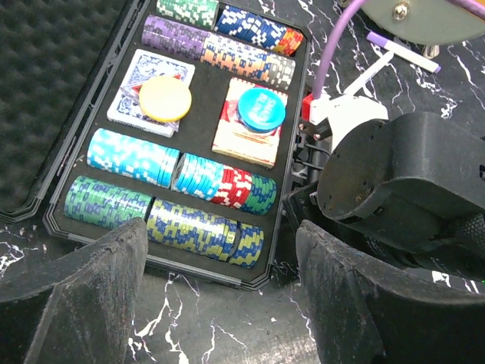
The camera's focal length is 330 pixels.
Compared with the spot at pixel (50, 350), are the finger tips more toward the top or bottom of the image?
top

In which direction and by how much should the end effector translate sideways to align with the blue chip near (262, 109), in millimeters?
right: 39

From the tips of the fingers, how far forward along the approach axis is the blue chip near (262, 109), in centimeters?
19.3

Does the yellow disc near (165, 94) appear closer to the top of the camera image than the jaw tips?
yes

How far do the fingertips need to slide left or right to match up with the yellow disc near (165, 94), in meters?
left: 0.056

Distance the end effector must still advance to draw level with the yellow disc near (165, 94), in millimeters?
194

